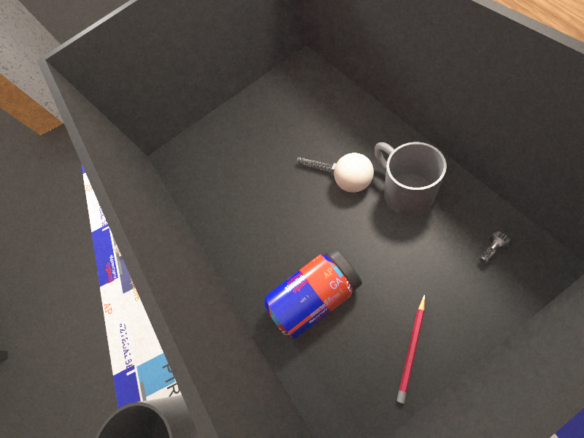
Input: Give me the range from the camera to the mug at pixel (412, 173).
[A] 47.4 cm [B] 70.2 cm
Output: A
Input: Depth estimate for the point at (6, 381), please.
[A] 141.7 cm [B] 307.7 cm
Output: A
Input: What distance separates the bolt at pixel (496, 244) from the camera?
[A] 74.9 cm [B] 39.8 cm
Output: B
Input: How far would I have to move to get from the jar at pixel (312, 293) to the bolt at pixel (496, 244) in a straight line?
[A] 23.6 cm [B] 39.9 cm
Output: A
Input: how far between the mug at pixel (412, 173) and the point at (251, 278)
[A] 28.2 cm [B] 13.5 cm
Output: A
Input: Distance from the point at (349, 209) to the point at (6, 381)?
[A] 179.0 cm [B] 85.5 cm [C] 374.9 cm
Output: A
